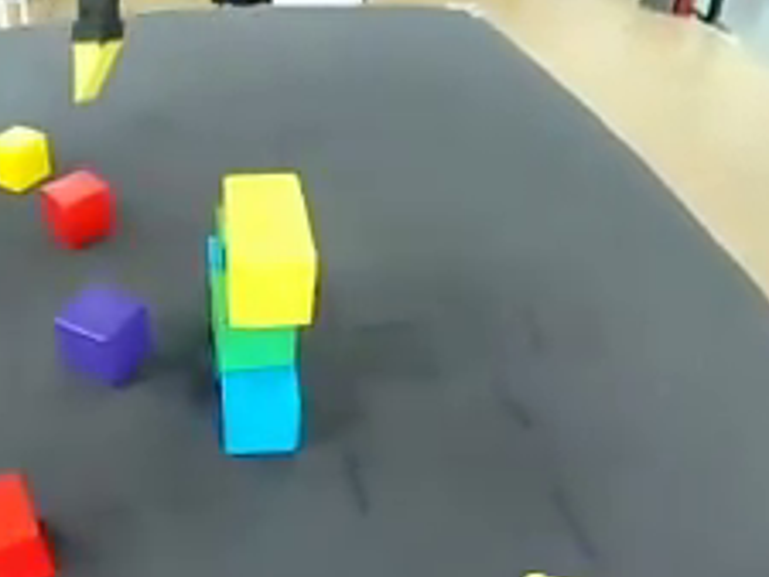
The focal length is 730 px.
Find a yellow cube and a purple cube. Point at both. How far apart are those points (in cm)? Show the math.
Yellow cube: pixel (271, 254), depth ~ 25.0 cm
Purple cube: pixel (104, 332), depth ~ 30.6 cm
Difference in the image plane ~ 7.8 cm
Depth difference = 30.6 - 25.0 = 5.6 cm
Straight-line distance = sqrt(difference in the image plane**2 + depth difference**2) = sqrt(7.8**2 + 5.6**2) = 9.6 cm
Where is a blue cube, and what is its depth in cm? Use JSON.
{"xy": [264, 418], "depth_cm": 28.9}
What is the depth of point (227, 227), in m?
0.262
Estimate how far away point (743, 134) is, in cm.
244.8
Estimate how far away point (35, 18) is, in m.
2.961
